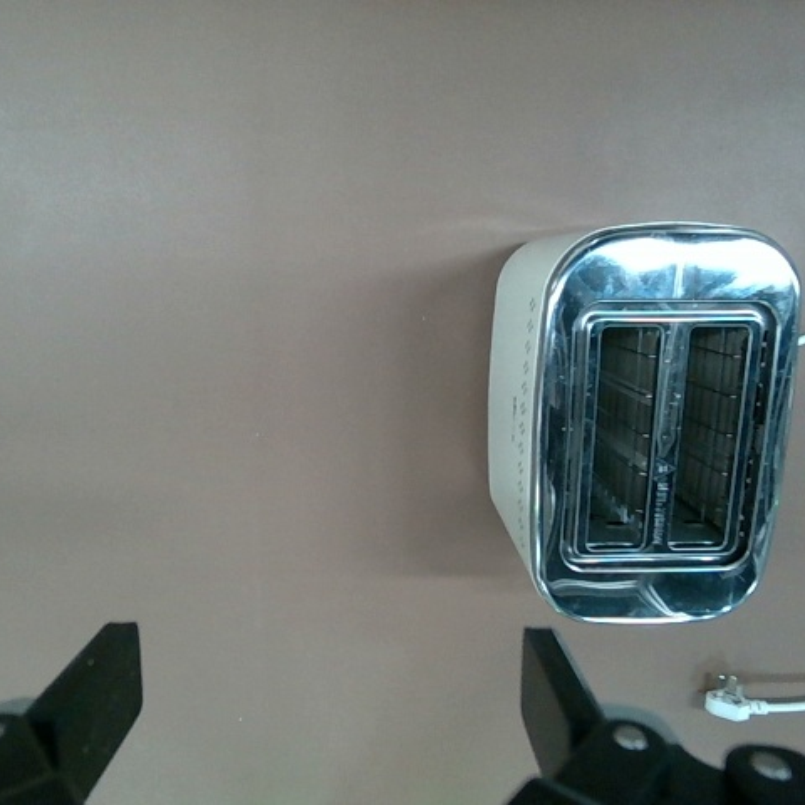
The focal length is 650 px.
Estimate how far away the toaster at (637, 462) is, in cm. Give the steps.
True size ≈ 24.4 cm
Edges: (629, 620), (650, 225)
Size in pixels = sqrt((650 - 629)^2 + (620 - 225)^2) = 396 px
Depth = focal length * true size / size in pixels = 650 * 24.4 / 396 = 40.1 cm
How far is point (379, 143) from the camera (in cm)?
51.8
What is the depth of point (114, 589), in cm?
59.5
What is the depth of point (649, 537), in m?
0.41
